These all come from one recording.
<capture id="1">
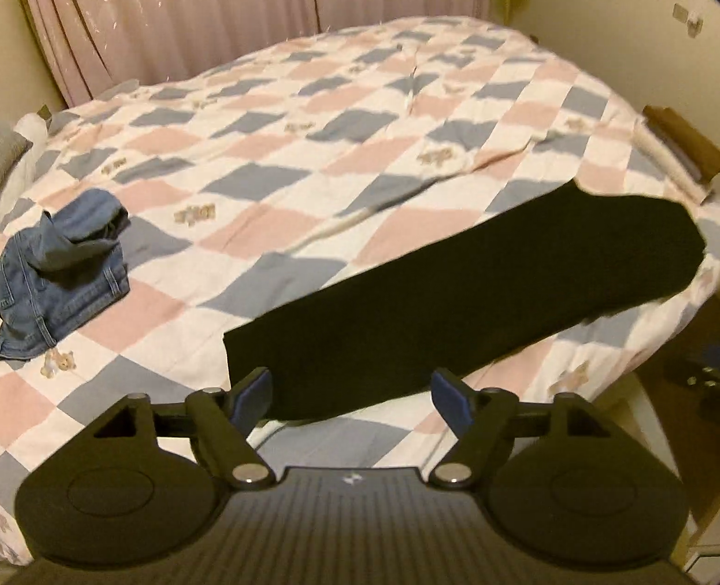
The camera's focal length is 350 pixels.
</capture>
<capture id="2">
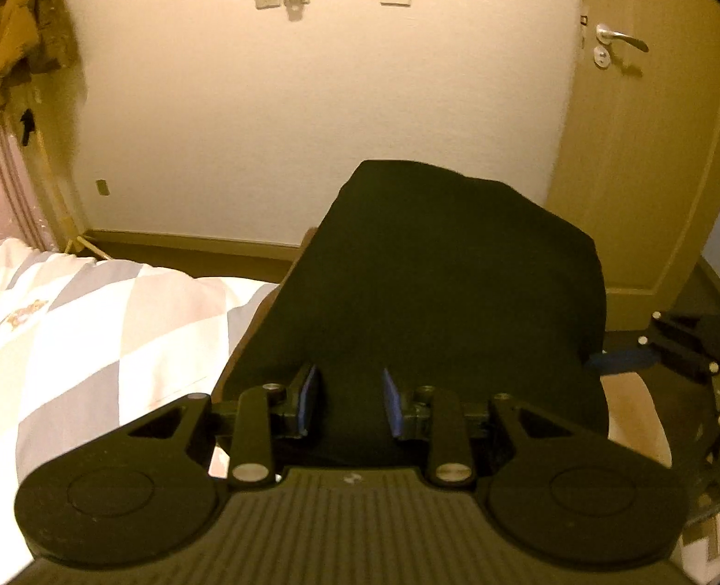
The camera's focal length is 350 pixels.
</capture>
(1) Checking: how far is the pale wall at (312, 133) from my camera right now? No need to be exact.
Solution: 109 cm.
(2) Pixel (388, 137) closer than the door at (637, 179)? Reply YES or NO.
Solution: NO.
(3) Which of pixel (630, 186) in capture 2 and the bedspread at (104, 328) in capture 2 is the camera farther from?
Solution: Pixel (630, 186) in capture 2.
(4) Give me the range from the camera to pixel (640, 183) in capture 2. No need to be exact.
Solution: 75 cm.
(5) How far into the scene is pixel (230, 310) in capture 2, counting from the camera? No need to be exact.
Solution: 40 cm.
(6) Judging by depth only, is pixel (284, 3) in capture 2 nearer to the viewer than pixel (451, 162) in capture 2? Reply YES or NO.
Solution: YES.
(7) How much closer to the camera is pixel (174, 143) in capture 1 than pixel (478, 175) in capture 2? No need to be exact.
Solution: 40 cm.
